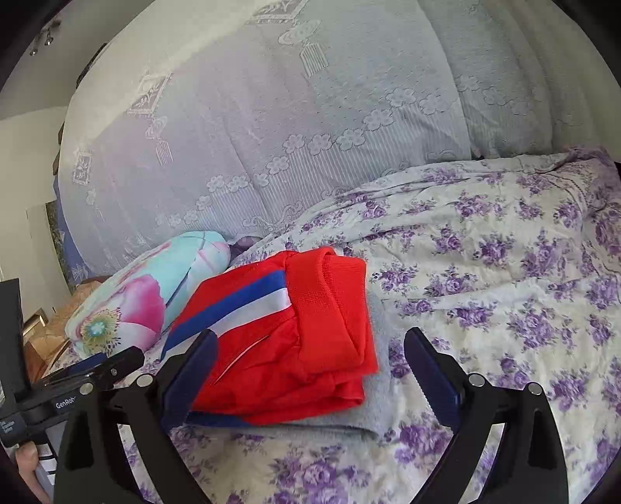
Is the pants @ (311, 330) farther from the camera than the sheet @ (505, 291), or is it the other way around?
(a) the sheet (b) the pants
a
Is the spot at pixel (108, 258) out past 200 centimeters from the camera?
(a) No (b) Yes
a
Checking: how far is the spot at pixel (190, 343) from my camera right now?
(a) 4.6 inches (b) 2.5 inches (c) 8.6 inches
c
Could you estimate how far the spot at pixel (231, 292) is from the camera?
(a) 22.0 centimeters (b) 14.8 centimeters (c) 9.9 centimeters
a
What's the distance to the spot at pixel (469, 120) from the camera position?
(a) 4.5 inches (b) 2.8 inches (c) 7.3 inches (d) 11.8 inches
d
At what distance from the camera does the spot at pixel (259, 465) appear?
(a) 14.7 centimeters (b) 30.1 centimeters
a
